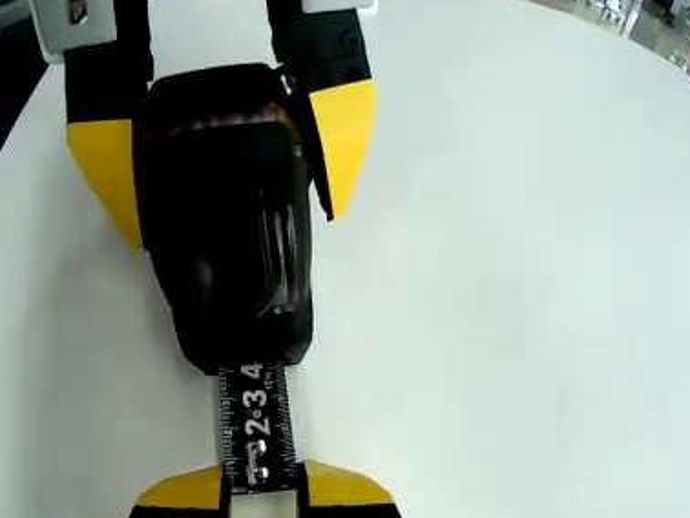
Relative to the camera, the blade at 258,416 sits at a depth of 111 millimeters.
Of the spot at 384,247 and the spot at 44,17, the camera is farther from the spot at 384,247.
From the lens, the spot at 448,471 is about 124 millimeters away.
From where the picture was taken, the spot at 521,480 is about 124 millimeters away.
